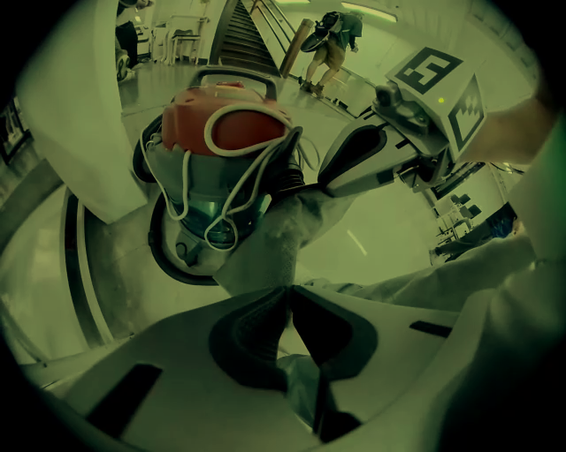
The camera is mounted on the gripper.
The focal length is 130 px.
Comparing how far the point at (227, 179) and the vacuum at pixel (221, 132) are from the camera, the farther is the point at (227, 179).
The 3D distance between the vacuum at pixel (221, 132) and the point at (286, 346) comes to 64 centimetres.
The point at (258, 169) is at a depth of 17 centimetres.
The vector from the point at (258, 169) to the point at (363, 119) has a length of 15 centimetres.
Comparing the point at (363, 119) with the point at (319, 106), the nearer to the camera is the point at (363, 119).
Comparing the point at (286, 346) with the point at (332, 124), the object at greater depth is the point at (332, 124).
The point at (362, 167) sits 12 centimetres from the camera.
